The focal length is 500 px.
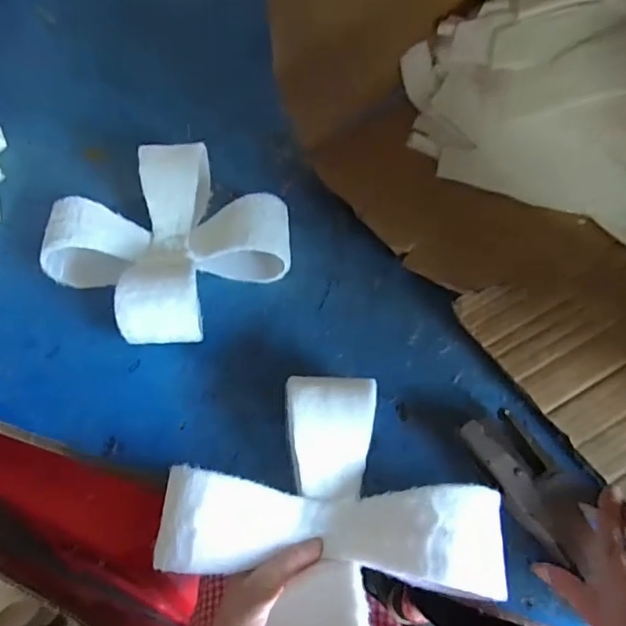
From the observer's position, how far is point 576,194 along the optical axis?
2.041 feet

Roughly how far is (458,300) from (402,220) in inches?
4.66

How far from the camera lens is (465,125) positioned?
68.3 cm

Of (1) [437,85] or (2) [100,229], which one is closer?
(2) [100,229]

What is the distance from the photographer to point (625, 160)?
581mm

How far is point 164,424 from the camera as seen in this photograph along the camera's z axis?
1.533 feet

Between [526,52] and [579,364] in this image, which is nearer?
[579,364]

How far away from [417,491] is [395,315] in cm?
21.5

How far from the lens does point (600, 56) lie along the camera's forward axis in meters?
0.578

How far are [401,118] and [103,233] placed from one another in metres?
0.406

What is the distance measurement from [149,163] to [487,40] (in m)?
0.420

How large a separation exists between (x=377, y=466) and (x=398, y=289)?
20.5 cm

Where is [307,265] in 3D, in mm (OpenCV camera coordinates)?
(-9, -48, 573)

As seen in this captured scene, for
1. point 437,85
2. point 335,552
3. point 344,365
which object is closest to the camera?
point 335,552

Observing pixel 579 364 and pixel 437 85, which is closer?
pixel 579 364

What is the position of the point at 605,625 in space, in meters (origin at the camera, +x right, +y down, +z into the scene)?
(0.205, 0.221, 0.342)

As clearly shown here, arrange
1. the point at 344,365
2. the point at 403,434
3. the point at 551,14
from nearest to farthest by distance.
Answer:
the point at 403,434 < the point at 344,365 < the point at 551,14

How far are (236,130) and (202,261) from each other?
0.262m

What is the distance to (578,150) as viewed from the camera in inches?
24.04

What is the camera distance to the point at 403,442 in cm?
46.0

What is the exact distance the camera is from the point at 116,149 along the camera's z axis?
0.689 m

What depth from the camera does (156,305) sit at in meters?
0.470

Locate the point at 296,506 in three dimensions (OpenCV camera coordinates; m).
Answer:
(-0.014, 0.161, 0.392)
